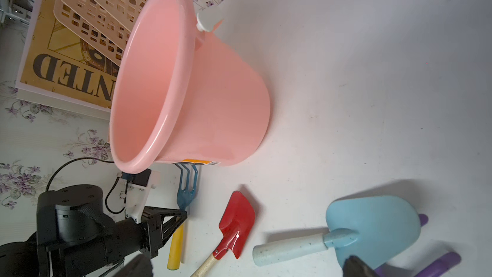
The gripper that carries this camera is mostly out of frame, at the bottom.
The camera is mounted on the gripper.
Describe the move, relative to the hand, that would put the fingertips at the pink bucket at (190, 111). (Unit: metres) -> left by 0.056 m, then up by 0.031 m, then forward by 0.142 m
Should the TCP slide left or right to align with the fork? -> left
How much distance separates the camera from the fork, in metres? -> 0.456 m
